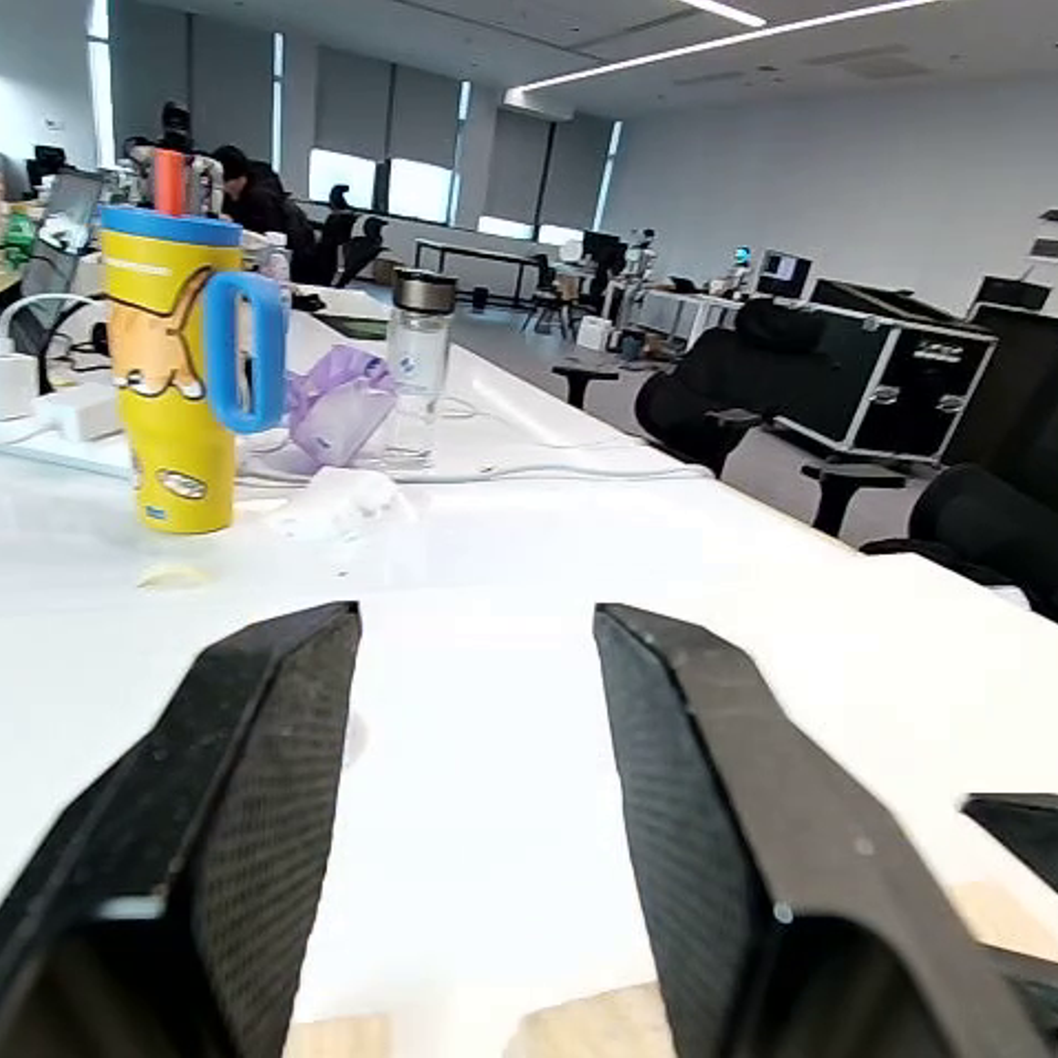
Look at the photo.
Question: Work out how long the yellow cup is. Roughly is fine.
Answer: ~7 inches.

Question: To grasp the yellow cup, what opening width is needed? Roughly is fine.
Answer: ~4 inches.

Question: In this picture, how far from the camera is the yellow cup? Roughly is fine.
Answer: ~15 inches.

